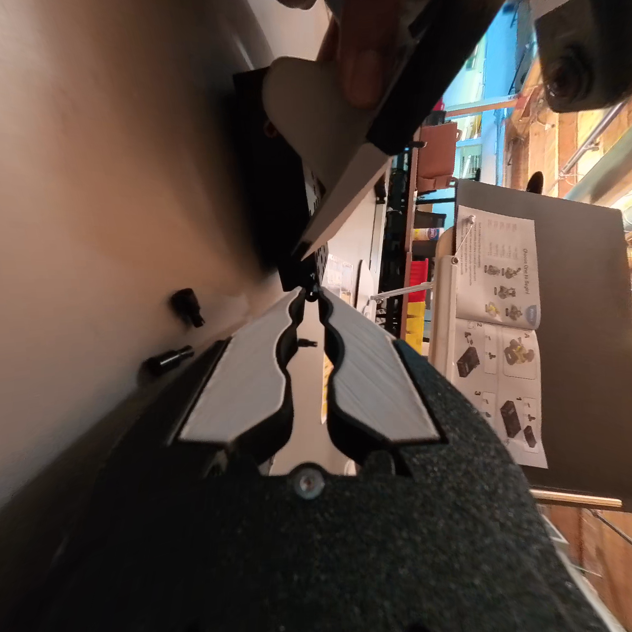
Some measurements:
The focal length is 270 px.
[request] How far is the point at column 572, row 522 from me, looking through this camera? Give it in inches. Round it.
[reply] Depth: 145 inches.
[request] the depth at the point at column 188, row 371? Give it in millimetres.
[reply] Looks like 83 millimetres.
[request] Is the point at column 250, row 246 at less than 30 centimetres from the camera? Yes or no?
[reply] yes
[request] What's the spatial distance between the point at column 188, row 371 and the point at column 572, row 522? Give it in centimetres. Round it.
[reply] Roughly 584 centimetres in a straight line.
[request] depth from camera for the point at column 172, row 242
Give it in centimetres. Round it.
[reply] The point at column 172, row 242 sits about 10 centimetres away.
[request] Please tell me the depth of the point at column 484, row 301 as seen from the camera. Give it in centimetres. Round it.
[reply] Close to 39 centimetres.
